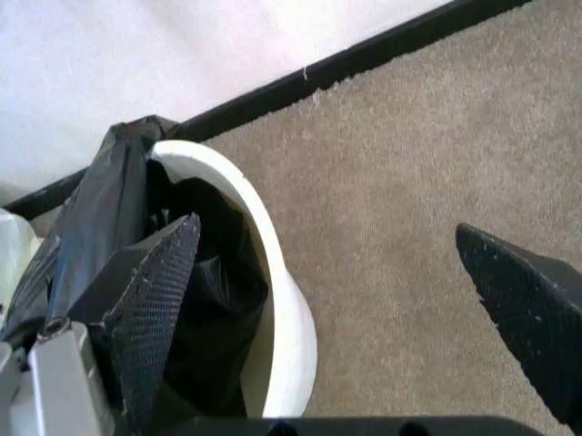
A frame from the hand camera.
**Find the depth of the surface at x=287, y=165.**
545 mm.

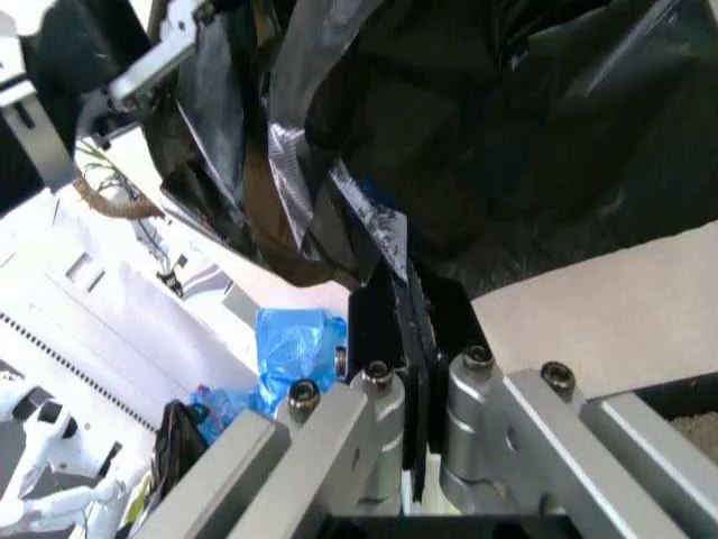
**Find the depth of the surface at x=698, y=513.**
58 mm.

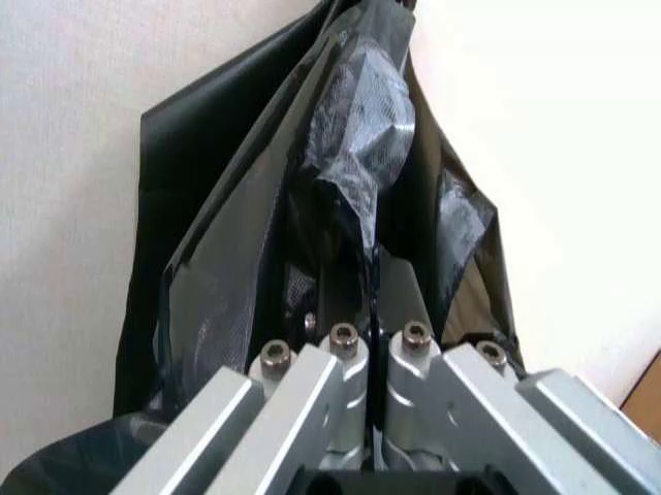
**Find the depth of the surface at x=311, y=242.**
121 mm.

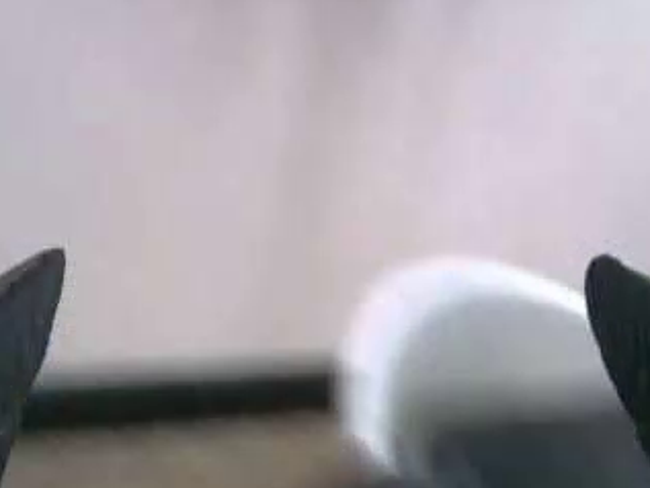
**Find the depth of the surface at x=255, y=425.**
626 mm.

